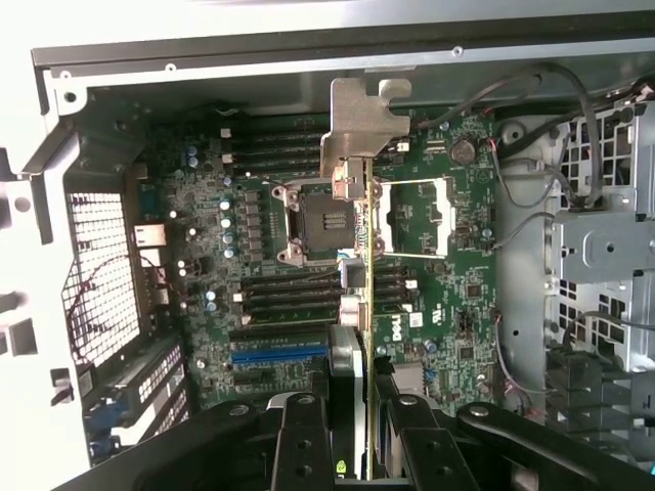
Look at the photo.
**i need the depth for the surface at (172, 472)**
8.1 cm

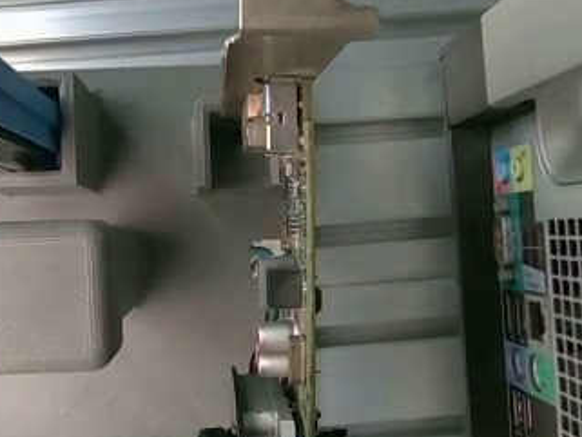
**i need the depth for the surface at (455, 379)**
28.8 cm

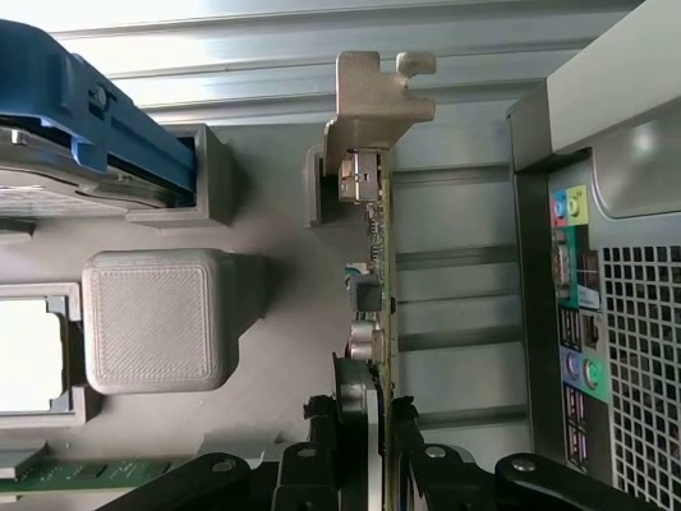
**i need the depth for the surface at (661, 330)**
16.0 cm

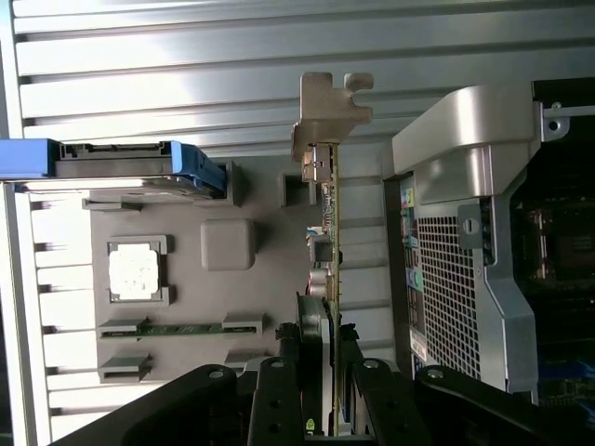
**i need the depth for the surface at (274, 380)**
9.3 cm

